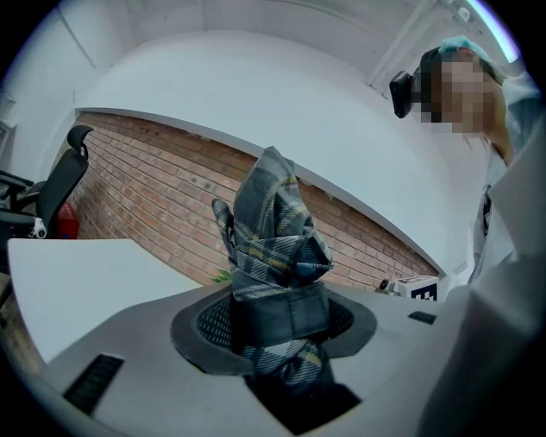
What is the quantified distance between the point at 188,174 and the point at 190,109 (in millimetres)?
362

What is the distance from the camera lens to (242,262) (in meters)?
0.081

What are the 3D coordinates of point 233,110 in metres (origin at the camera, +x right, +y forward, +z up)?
(-0.197, 0.522, 0.535)

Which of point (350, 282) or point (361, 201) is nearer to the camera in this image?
point (361, 201)

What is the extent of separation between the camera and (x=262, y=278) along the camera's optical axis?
77 millimetres

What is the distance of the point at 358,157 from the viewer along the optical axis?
0.594 m

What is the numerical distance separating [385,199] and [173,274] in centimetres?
118.4

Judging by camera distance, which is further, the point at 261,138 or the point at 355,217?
the point at 355,217

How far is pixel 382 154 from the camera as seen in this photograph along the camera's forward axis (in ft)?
2.078

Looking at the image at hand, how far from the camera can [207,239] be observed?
0.590m

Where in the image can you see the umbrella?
(274, 243)

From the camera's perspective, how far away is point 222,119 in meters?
0.511

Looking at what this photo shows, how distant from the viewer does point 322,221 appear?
68.2 centimetres

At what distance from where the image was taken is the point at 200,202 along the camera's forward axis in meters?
0.602

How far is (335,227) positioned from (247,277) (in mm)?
714

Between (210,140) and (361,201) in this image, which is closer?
(361,201)

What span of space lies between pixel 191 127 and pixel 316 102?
0.724 m

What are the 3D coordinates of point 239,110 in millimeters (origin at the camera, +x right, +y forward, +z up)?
(-167, 526, 535)
